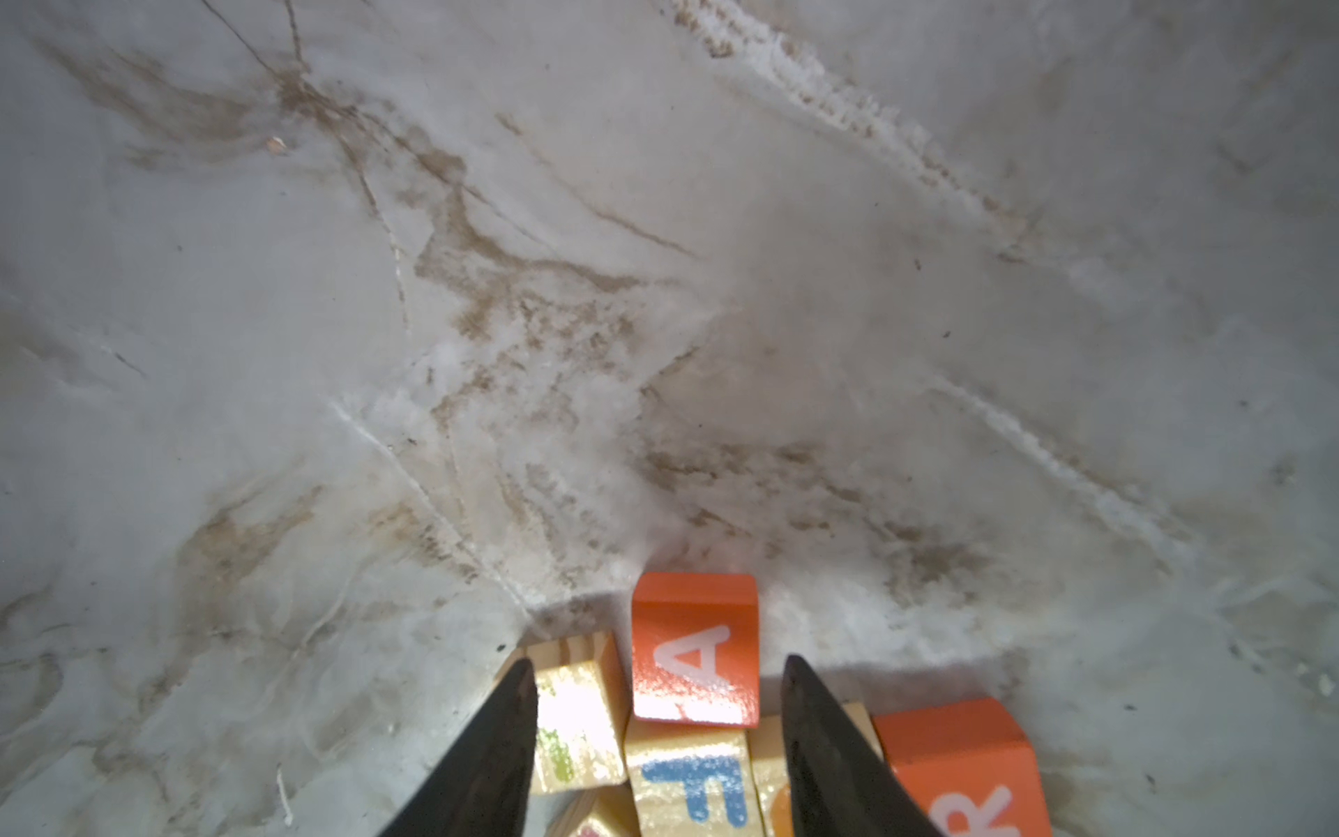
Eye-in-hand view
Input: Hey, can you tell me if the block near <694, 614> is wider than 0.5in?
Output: Yes
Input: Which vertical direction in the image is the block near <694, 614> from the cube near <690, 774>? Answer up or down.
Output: Up
